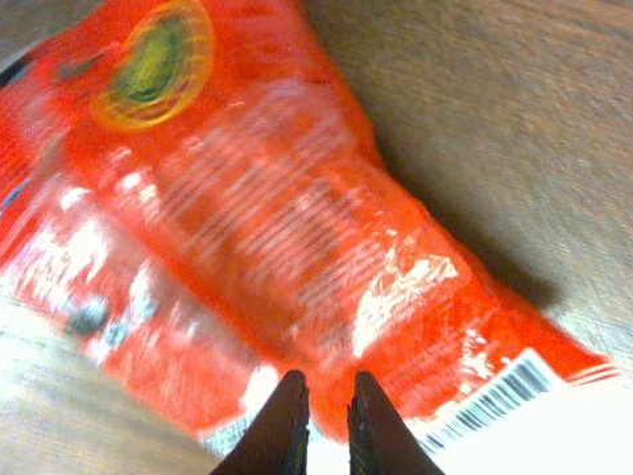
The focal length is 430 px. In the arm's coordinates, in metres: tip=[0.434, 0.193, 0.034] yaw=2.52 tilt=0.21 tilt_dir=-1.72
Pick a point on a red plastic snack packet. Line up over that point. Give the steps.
Red plastic snack packet: at (176, 129)
Where the gripper would land: (333, 347)
Gap right in the picture ≈ -0.037 m
Gap up in the picture ≈ 0.056 m
Picture right, in the arm's axes = (cos(yaw), sin(yaw)) = (cos(2.52), sin(2.52)) = (-0.813, 0.582)
Picture up, in the arm's axes = (-sin(yaw), cos(yaw)) = (-0.582, -0.813)
Move = gap right × picture right + gap up × picture up = -0.037 × (-0.813, 0.582) + 0.056 × (-0.582, -0.813) = (-0.003, -0.067) m
New position = tip + move = (0.434, 0.193) + (-0.003, -0.067) = (0.431, 0.126) m
Length of the move = √((-0.003)² + (-0.067)²) = 0.067 m
Already lined up (within 0.02 m)? 0.067 ≥ 0.02, so no
